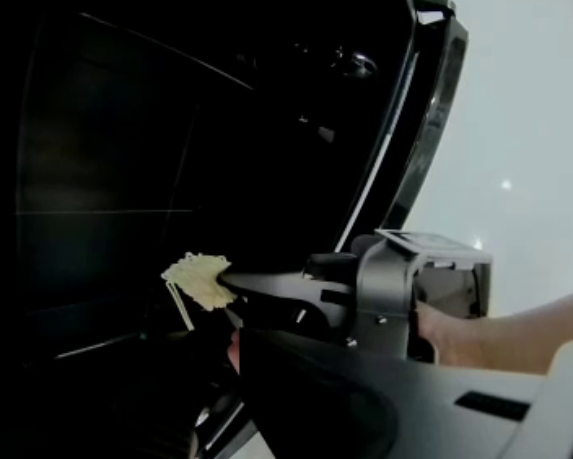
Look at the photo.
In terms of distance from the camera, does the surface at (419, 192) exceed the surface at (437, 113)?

yes

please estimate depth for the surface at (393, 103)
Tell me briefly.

The z-distance from the camera to the surface at (393, 103) is 24.9 cm.

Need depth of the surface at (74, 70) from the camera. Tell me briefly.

The camera is separated from the surface at (74, 70) by 19.8 cm.

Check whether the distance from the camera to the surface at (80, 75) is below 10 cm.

no

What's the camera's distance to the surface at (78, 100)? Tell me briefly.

The surface at (78, 100) appears at a camera distance of 22.2 cm.

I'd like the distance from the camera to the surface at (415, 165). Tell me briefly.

The distance from the camera to the surface at (415, 165) is 26.9 cm.

